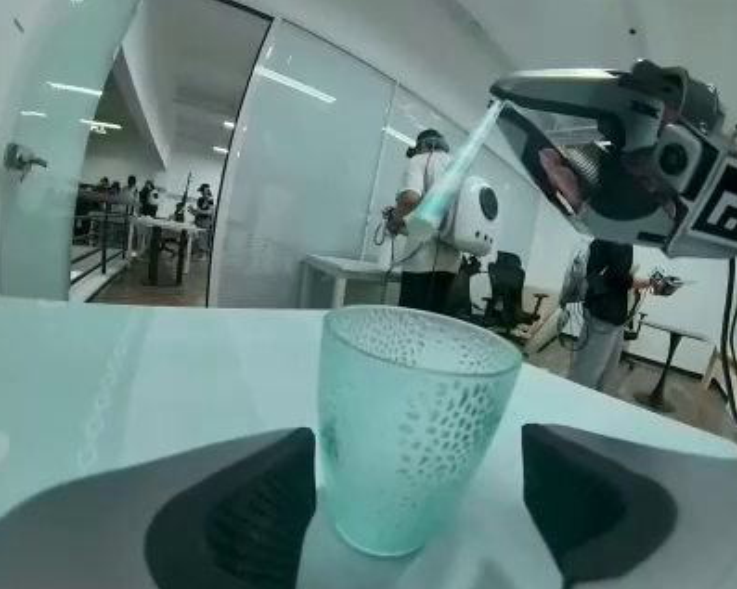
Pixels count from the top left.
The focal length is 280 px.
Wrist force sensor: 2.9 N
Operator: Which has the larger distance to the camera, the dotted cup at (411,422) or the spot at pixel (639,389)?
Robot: The spot at pixel (639,389).
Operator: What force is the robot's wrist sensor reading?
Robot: The wrist force sensor reads 2.9 N.
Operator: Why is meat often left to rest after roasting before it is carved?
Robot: Resting helps the meat keep more of its juices when it is cut.
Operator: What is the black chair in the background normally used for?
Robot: Sitting on
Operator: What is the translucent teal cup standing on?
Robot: A pale tabletop
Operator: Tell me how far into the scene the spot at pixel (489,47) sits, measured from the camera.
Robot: Approximately 2.37 m.
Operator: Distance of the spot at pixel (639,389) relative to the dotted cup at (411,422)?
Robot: Approximately 3.54 m.
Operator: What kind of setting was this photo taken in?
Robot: It was taken indoors, in an office-like or lab-like workspace with glass partitions.
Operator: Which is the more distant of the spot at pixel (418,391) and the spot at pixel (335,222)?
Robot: The spot at pixel (335,222).
